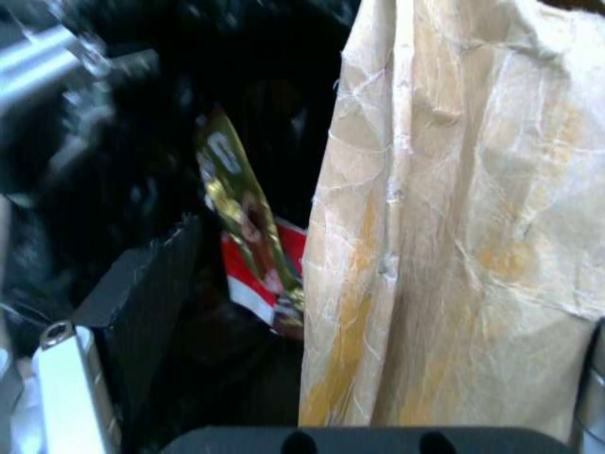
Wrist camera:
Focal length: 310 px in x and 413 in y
which nearer the surface at <97, 62> or the surface at <0, 76>	surface at <0, 76>
the surface at <55, 91> to the surface at <44, 182> straight line (m)	0.031
3D dist the surface at <5, 108> to the surface at <24, 152> (m)	0.015
